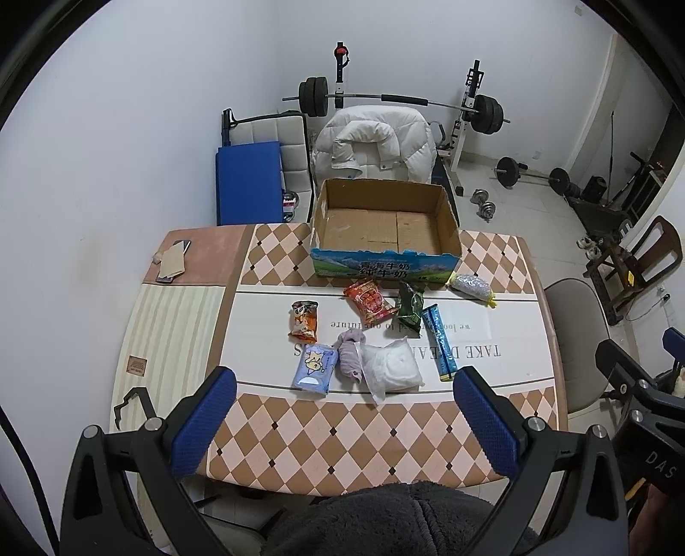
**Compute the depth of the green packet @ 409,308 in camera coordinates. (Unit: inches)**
21.0

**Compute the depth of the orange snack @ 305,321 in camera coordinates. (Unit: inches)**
20.7

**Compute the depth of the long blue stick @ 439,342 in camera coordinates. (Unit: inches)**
20.2

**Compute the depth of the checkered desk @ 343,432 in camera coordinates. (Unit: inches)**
17.7

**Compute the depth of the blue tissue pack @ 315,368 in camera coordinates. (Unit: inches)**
19.3

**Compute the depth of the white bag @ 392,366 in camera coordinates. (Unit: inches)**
18.2

